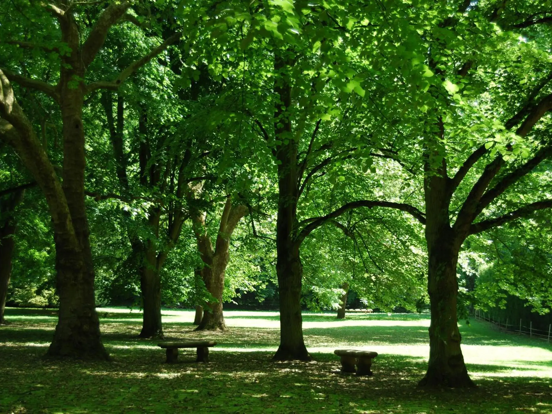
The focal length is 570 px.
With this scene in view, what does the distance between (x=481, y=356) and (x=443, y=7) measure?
14465mm

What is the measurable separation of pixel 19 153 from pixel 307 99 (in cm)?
709

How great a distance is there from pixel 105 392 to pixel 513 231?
9825 millimetres

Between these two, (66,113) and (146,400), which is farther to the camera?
(66,113)

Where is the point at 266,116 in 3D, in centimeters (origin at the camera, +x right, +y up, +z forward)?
(-19, 175, 1100)

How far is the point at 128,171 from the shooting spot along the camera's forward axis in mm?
20299

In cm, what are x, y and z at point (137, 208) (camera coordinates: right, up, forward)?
(-350, -3, 1449)

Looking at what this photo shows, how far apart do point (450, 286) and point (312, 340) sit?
1482 cm

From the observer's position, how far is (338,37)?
24.0 feet

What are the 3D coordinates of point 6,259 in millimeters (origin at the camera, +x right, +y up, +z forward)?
(-12017, -2346, 25544)

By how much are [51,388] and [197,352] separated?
548cm

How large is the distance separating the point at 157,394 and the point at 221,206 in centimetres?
655

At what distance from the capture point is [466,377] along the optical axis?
994 cm

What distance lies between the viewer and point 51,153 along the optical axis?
53.2ft

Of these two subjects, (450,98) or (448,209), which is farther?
(448,209)

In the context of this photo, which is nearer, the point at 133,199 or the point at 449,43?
the point at 449,43

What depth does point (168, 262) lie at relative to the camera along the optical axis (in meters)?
21.2

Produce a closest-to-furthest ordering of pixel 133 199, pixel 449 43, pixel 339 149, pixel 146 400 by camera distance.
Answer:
pixel 449 43
pixel 146 400
pixel 339 149
pixel 133 199

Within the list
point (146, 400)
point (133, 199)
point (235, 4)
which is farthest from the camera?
point (133, 199)

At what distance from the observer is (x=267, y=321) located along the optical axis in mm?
42736

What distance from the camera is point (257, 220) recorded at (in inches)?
670

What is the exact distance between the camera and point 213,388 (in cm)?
933

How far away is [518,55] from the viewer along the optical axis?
353 inches
